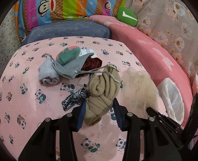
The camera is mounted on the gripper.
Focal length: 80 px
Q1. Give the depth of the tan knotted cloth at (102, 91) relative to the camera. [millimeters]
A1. 114

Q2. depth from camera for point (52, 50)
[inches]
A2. 9.4

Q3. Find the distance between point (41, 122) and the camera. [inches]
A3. 4.2

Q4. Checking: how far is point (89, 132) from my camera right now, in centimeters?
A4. 12.3

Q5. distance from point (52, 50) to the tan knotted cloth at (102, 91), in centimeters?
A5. 25.9

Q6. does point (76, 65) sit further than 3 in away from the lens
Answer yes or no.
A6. Yes

